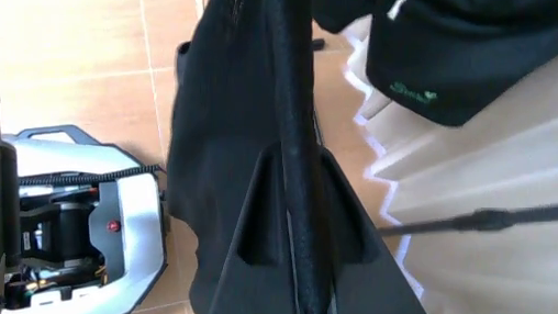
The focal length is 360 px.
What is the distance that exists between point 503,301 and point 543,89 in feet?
1.996

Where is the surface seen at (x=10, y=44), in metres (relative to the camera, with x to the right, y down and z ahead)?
(-0.881, -0.369, 1.124)

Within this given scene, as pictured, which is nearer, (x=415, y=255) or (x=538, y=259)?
(x=538, y=259)

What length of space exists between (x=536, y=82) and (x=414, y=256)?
0.743 metres

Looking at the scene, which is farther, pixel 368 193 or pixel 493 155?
pixel 368 193

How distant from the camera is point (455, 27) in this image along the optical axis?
0.551m

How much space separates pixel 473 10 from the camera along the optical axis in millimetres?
517

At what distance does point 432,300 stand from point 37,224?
1208 mm

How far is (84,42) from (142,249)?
0.761 m

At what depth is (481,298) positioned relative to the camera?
1017mm

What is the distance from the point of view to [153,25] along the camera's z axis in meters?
1.251

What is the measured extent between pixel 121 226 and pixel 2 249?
539 millimetres

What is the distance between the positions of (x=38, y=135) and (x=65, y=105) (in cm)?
23.3

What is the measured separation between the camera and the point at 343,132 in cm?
131.1

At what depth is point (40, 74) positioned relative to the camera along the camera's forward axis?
1125 millimetres

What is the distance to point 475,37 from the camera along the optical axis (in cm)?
55.0

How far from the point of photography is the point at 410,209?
1258 mm

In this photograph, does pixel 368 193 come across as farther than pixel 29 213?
Yes

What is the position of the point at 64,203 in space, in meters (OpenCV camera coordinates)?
(-0.557, 0.121, 0.885)

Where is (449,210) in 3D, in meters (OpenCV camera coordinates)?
(0.520, 0.163, 1.085)

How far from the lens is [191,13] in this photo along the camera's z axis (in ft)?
4.247
